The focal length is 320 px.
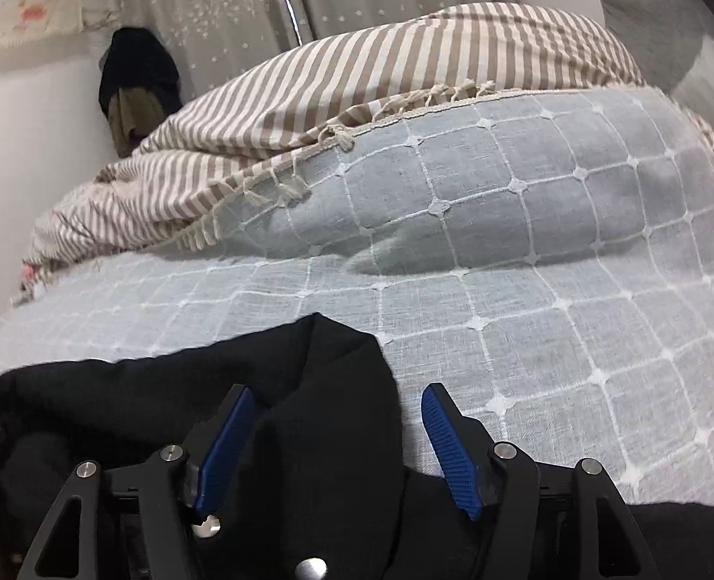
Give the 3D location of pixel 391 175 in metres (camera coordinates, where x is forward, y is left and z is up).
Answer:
(0.256, -0.030, 0.097)

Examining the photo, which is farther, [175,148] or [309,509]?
[175,148]

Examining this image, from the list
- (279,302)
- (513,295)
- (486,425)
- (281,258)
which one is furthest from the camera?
(281,258)

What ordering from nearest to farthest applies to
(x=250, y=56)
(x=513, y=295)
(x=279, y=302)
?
(x=513, y=295) → (x=279, y=302) → (x=250, y=56)

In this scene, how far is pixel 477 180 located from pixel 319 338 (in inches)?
6.93

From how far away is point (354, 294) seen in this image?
26.3 centimetres

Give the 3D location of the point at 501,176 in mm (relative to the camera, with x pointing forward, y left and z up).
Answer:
(230, -119, 94)

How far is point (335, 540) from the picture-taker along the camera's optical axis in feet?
0.28

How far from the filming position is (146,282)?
370 mm

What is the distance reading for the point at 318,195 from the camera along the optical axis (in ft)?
0.93

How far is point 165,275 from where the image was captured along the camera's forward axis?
373 millimetres

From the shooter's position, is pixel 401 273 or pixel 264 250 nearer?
pixel 401 273

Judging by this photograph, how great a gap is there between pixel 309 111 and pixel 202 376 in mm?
274

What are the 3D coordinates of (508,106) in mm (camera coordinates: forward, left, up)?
(236, -143, 173)

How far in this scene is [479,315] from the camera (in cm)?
21.7

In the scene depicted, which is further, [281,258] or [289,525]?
[281,258]

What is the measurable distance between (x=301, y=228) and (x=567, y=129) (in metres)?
0.28

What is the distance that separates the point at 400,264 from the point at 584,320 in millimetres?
159

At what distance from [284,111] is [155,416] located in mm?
307

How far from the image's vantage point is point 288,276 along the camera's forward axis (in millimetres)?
302

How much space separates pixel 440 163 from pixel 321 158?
0.11m

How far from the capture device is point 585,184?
0.21 meters

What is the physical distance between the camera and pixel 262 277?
31.0cm
